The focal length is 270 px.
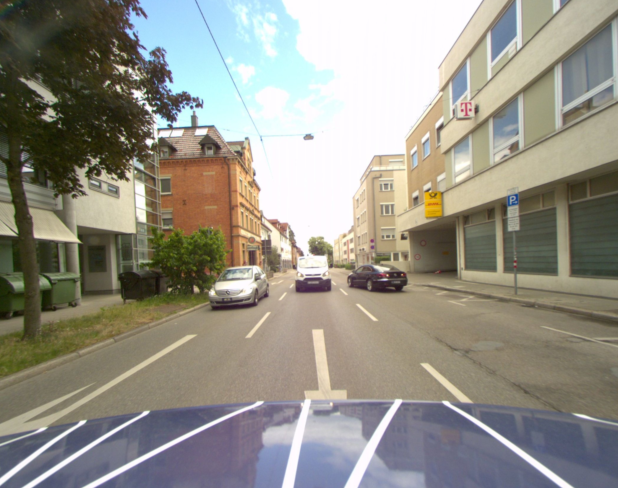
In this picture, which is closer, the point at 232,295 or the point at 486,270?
the point at 232,295

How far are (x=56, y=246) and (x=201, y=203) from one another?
47.6ft

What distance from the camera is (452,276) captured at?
66.8 ft

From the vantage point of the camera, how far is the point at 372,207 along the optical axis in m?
31.2

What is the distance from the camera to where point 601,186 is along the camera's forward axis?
9233 millimetres

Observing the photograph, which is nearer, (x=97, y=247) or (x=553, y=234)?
(x=553, y=234)

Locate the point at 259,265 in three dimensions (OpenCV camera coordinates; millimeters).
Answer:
(-6101, 2754, 33084)

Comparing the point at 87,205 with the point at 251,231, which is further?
the point at 251,231

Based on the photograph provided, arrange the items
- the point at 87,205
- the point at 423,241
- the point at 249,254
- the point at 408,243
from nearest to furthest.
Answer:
the point at 87,205 < the point at 423,241 < the point at 249,254 < the point at 408,243

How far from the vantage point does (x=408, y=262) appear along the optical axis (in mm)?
25824

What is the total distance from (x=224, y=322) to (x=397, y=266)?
2094cm

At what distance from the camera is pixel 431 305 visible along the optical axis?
9.80m

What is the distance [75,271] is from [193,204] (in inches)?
573

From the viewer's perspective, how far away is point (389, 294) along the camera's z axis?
526 inches

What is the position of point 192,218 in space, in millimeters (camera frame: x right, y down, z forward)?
(-10748, -2287, 24971)

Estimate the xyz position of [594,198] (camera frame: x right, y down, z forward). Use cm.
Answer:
(979, -154, 945)

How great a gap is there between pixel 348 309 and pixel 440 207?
37.6ft

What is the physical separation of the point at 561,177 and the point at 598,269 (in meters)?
3.34

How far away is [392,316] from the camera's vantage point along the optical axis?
26.1ft

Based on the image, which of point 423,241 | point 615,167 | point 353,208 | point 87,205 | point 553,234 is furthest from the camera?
point 353,208

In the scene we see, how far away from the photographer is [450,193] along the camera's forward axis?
653 inches

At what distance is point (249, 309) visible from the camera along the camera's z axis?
10.2 metres

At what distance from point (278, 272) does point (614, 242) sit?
3964 centimetres
